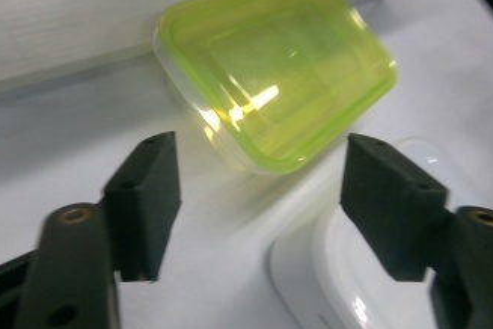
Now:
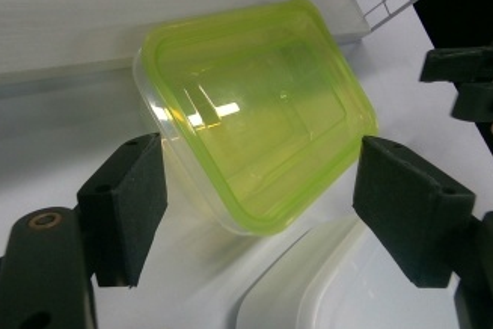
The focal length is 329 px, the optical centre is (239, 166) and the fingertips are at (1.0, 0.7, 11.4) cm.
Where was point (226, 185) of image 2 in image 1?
[250, 143]
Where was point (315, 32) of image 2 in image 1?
out of view
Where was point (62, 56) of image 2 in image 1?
[99, 47]
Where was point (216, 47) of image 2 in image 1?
[226, 21]
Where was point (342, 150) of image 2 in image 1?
[360, 96]
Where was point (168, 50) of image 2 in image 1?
[181, 26]
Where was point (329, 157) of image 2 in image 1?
[347, 103]
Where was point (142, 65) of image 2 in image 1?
[160, 43]
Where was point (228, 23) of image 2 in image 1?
out of view
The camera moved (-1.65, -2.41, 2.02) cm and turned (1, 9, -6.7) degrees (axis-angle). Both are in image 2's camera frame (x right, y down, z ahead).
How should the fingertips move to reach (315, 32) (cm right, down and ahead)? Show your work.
In image 1: out of view, so can't triangulate
Estimated depth ≈ 22.5 cm
Right of the camera = (x - centre x) · depth / focal length = (315 - 239) · 22.5 / 329 = 5.2 cm
Down from the camera = (y - centre y) · depth / focal length = (32 - 166) · 22.5 / 329 = -9.2 cm
Offset = (right, down, depth) - fingertips = (5.2, -9.2, 22.5) - (1.0, 0.7, 11.4) = (4.2, -9.9, 11.1) cm
Between the fingers? no
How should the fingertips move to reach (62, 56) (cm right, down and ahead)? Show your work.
In image 1: (99, 47)
Lens distortion: small
With the camera's turn undone = (99, 47) rotated by (-1, -9, 6.7) degrees = (51, 24)
Parallax in y = 24 - 56 = -32 px
Pixels from centre = 24 - 166 = -142 px
Depth = (focal length · move down - pixels from centre · move ahead) / parallax = (329 · (-2.41) - (-142) · 2.02) / (-32) = (-792.89 - (-286.84)) / (-32) = -506.05 / (-32) = 15.8 cm
Right of the camera = (x - centre x) · depth / focal length = (62 - 239) · 15.8 / 329 = -8.5 cm
Down from the camera = (y - centre y) · depth / focal length = (56 - 166) · 15.8 / 329 = -5.3 cm
Offset = (right, down, depth) - fingertips = (-8.5, -5.3, 15.8) - (1.0, 0.7, 11.4) = (-9.5, -6.0, 4.4) cm
Between the fingers? no
